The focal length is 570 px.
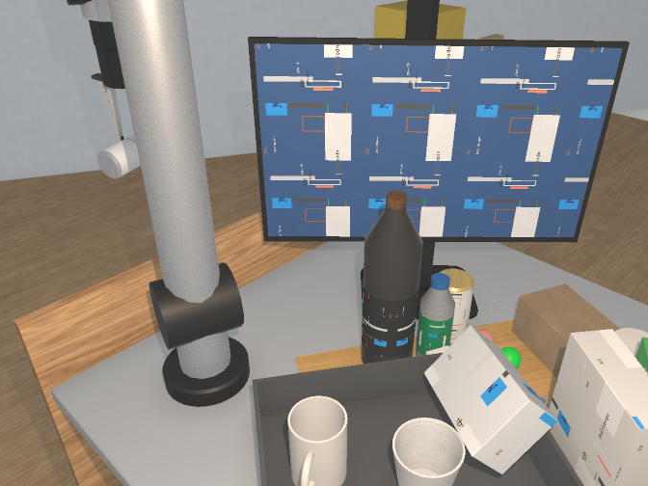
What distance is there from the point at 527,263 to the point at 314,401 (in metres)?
0.66

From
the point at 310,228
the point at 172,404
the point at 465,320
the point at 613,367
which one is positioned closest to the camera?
the point at 613,367

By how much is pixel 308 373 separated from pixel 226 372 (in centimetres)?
14.4

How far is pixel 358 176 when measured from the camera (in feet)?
3.25

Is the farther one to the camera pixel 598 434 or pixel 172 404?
pixel 172 404

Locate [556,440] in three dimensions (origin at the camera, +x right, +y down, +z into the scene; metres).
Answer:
(0.315, 0.267, 0.753)

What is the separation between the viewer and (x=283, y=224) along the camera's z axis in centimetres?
104.4

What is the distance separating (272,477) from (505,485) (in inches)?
12.40

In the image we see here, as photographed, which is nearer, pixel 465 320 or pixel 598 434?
pixel 598 434

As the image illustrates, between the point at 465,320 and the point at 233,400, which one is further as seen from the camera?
the point at 465,320

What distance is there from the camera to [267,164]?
98.2 cm

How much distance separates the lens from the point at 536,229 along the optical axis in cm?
103.5

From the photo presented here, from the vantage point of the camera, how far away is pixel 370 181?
0.99m

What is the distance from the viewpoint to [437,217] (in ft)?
3.37

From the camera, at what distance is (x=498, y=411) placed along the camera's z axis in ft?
2.27

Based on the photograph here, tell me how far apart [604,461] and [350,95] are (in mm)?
628

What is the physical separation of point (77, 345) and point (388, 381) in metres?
0.50

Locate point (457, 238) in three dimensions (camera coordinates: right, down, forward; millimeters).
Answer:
(250, -8, 1051)

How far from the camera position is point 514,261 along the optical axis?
3.982 ft

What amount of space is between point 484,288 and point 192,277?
0.61 meters

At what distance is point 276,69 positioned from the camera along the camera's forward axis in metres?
0.90

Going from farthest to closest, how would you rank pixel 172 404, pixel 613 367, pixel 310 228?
1. pixel 310 228
2. pixel 172 404
3. pixel 613 367

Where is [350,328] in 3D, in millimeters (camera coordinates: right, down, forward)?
(49, 156, 1037)
